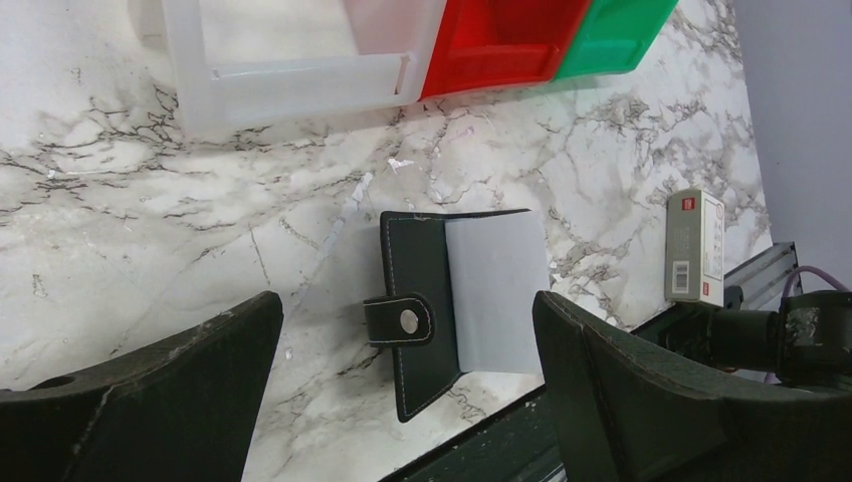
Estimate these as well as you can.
does the card holder at pixel (414, 256) fall within 3.4 cm of gripper tips
Return a boolean.
False
